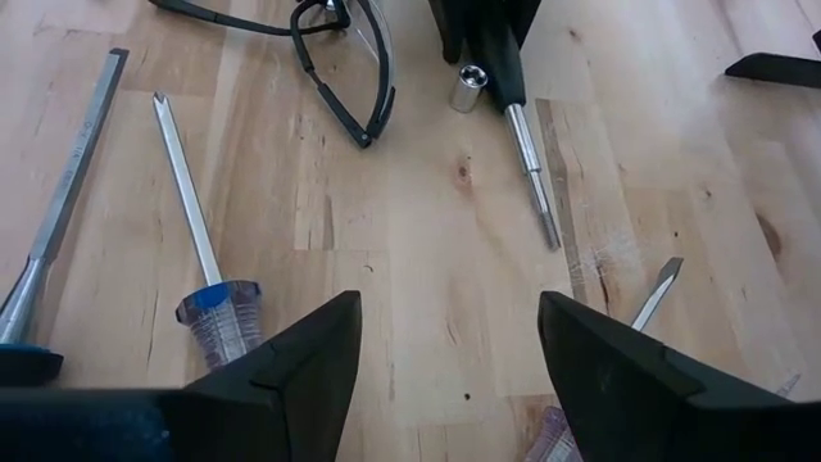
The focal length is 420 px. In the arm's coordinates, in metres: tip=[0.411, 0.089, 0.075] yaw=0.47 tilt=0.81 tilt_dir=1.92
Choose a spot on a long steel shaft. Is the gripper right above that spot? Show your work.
Long steel shaft: at (64, 220)
Spot straight below the gripper: (413, 353)
Offset right in the image ≈ -0.148 m
Offset up in the image ≈ 0.047 m
Image right, in the arm's axes = (cos(yaw), sin(yaw)) = (cos(0.47), sin(0.47)) = (0.892, 0.453)
Image up, in the arm's axes = (-sin(yaw), cos(yaw)) = (-0.453, 0.892)
Move = offset right · image right + offset up · image up = -0.148 · (0.892, 0.453) + 0.047 · (-0.453, 0.892) = (-0.153, -0.025) m
New position = tip + move = (0.411, 0.089) + (-0.153, -0.025) = (0.258, 0.064) m
Distance to move = √((-0.153)² + (-0.025)²) = 0.155 m
Lined up (within 0.02 m)? 0.155 ≥ 0.02, so no
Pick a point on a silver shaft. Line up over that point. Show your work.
Silver shaft: at (533, 162)
Spot straight below the gripper: (413, 353)
Offset right in the image ≈ 0.064 m
Offset up in the image ≈ 0.101 m
Image right, in the arm's axes = (cos(yaw), sin(yaw)) = (cos(0.47), sin(0.47)) = (0.892, 0.453)
Image up, in the arm's axes = (-sin(yaw), cos(yaw)) = (-0.453, 0.892)
Move = offset right · image right + offset up · image up = 0.064 · (0.892, 0.453) + 0.101 · (-0.453, 0.892) = (0.011, 0.119) m
New position = tip + move = (0.411, 0.089) + (0.011, 0.119) = (0.422, 0.208) m
Distance to move = √(0.011² + 0.119²) = 0.120 m
Lined up before moving (within 0.02 m)? 0.120 ≥ 0.02, so no
